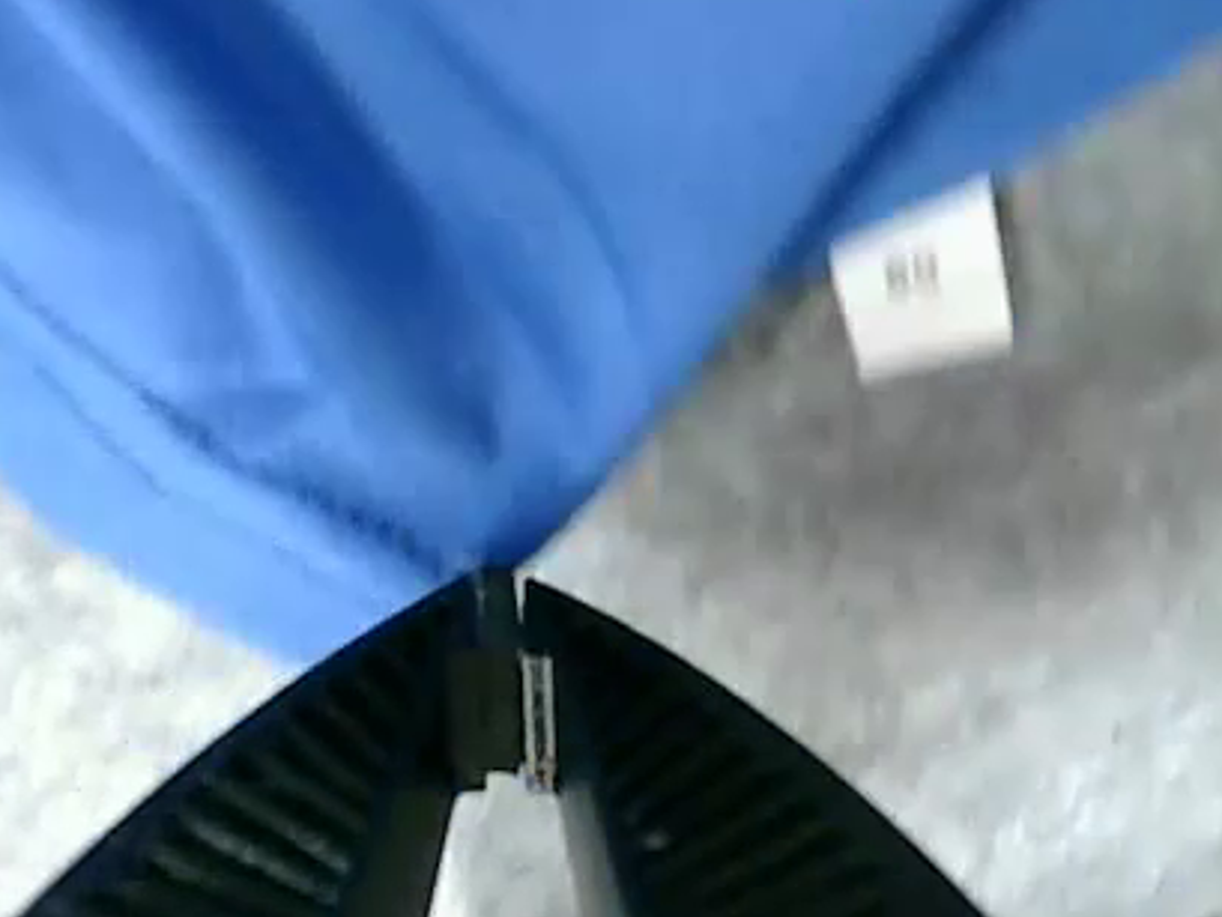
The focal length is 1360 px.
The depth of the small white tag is 0.137 m.
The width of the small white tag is 0.017 m.
